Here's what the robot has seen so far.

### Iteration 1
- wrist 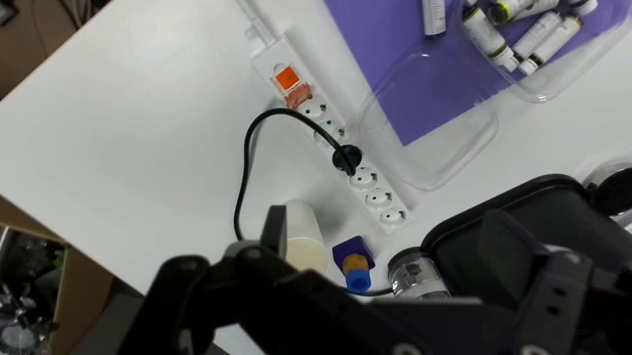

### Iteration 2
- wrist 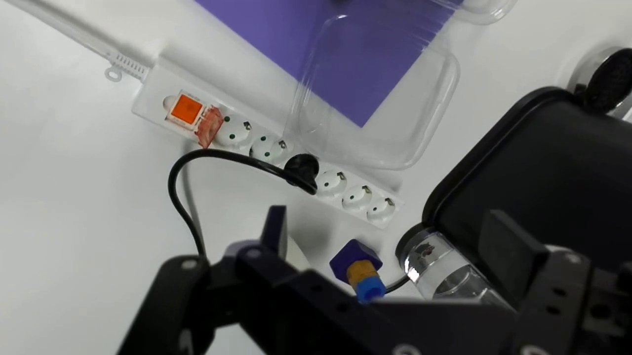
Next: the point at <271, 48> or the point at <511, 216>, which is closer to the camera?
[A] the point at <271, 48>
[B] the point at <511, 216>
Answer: A
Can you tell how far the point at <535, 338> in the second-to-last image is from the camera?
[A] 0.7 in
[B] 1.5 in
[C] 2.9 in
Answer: C
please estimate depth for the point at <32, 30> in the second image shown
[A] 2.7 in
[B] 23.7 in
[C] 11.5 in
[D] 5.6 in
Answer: C
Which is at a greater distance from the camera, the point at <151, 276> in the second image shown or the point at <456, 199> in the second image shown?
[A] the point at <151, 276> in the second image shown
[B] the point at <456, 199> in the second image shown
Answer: B
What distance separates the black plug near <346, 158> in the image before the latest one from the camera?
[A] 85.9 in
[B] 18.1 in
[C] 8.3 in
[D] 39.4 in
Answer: B
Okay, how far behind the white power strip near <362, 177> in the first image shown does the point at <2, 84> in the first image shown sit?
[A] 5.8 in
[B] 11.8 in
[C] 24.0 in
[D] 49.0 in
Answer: C
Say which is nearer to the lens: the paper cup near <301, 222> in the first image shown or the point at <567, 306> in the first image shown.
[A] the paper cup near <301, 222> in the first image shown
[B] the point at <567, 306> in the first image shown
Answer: B
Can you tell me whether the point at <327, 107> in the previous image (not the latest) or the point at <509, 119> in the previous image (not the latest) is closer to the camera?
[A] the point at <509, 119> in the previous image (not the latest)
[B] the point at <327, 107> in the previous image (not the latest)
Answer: B
